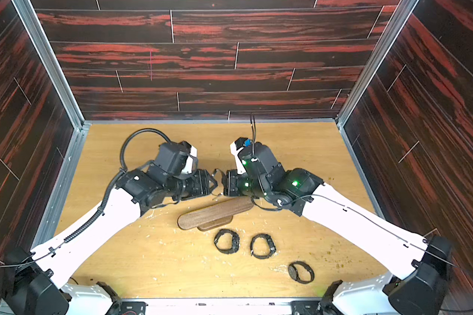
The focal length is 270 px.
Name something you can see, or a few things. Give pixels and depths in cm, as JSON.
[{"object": "black watch with strap", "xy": [273, 249], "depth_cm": 83.8}, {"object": "thin black band watch", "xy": [293, 272], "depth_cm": 80.8}, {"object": "chunky black watch", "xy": [235, 245], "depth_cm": 84.0}]
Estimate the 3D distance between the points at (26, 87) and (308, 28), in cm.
95.0
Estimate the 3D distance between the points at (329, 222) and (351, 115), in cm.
87.6
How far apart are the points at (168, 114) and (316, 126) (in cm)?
66.2
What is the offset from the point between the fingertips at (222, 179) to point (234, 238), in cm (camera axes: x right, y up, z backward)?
4.2, -19.3, -8.0
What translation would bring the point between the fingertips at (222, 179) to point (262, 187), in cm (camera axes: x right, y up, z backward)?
6.3, 0.7, 20.5
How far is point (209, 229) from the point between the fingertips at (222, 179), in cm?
22.8
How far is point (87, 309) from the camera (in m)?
0.57
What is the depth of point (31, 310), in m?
0.40
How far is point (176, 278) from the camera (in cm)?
82.9
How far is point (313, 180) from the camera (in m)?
0.53
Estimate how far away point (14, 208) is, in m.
0.84
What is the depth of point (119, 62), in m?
1.01
